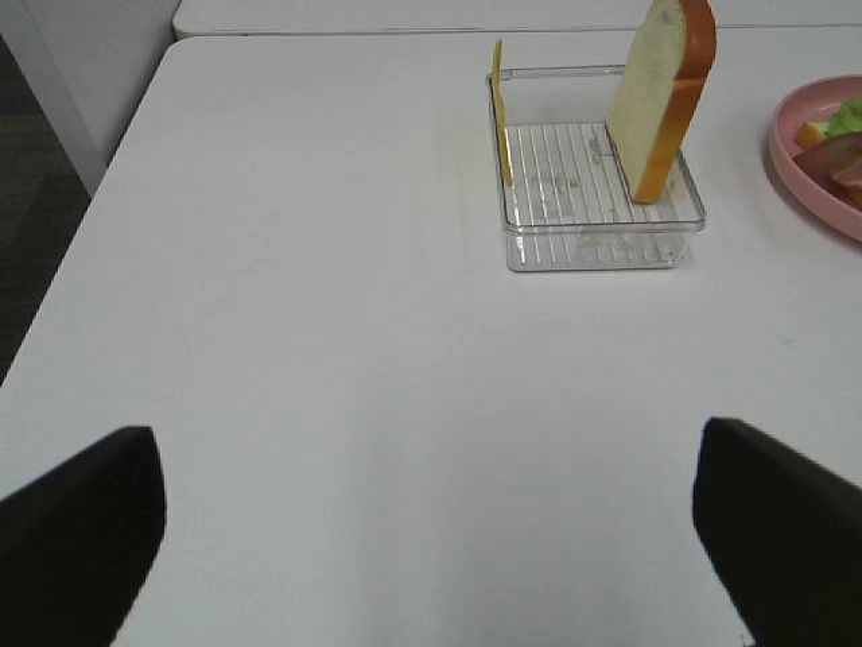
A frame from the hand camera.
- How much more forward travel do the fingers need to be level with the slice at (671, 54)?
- Approximately 37 cm.
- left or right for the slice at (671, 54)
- Right.
